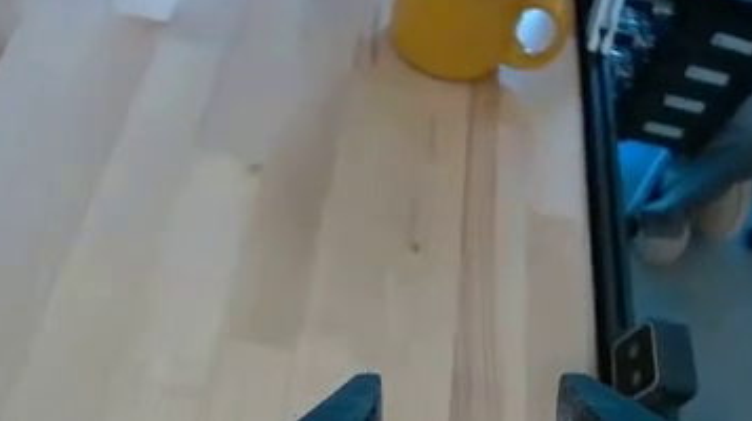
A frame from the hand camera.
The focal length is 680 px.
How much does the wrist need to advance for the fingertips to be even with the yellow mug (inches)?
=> Approx. 17.2 inches
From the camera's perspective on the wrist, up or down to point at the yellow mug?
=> Up
